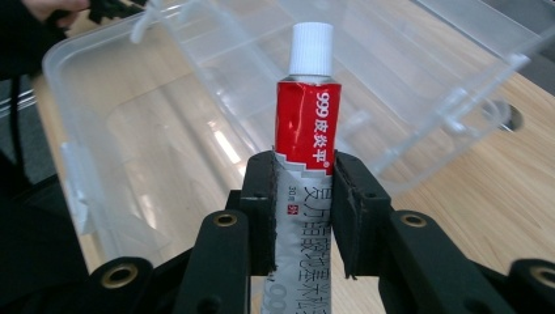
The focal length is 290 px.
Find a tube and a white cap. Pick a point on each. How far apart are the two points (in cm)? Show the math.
Tube: pixel (305, 170), depth ~ 9.4 cm
White cap: pixel (312, 46), depth ~ 9.4 cm
Gap in the image plane ~ 4.1 cm
Depth gap = 9.4 - 9.4 = 0.0 cm
Distance = sqrt(gap in the image plane**2 + depth gap**2) = sqrt(4.1**2 + 0.0**2) = 4.1 cm
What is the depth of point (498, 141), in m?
0.357
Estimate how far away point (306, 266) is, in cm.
9.8
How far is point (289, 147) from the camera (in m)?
0.094
